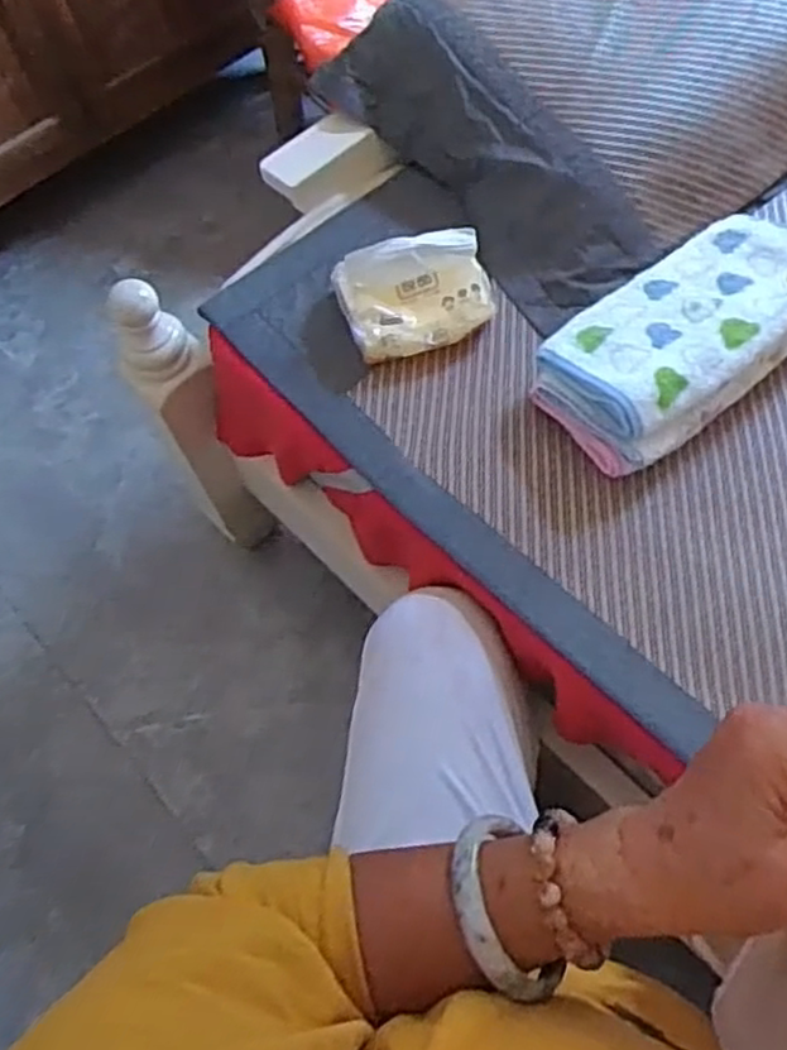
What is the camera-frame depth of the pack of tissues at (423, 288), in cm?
75.7
